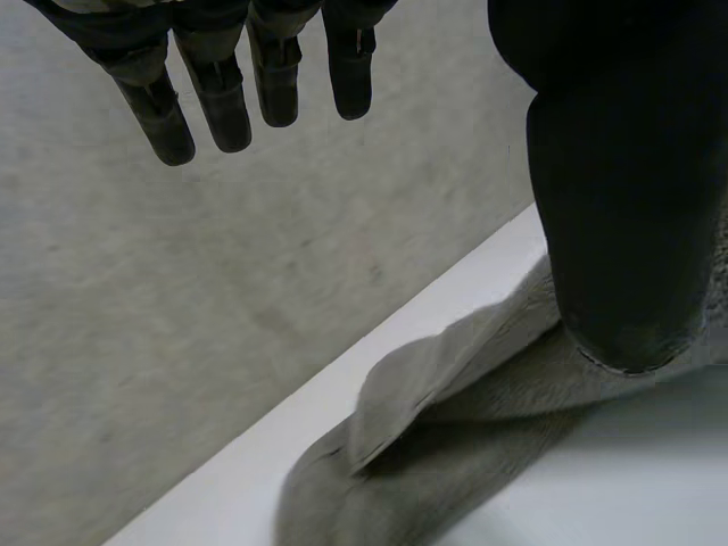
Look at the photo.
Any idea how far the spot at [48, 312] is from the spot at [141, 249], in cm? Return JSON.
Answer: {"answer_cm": 12.3}
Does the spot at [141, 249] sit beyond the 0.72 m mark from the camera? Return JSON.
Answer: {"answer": false}
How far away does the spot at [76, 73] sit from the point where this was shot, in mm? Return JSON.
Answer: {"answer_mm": 541}
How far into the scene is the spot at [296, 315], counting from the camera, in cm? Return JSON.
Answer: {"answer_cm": 64.7}
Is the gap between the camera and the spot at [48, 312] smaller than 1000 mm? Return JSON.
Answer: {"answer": true}
